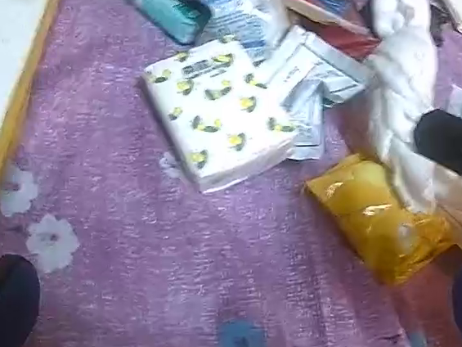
Input: I'm curious, is the lemon-print tissue pack wider than 10 cm?
Output: no
Input: quick one: does the yellow pouch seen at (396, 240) move right or left to get to the lemon-print tissue pack?
Output: left
Input: I need the image direction: is the lemon-print tissue pack up or down from the yellow pouch in this shot?
Output: up
